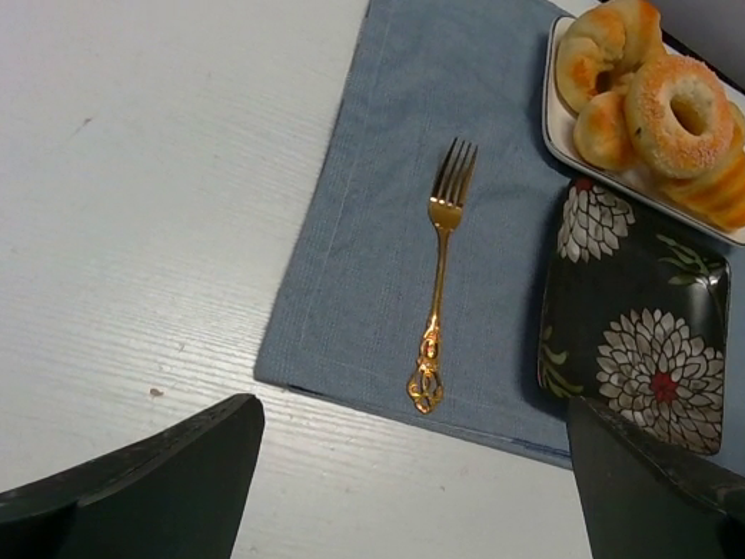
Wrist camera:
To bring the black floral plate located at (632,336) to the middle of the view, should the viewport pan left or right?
Right
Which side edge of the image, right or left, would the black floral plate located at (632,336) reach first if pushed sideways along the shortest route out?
Right
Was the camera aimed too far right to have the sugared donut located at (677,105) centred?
No
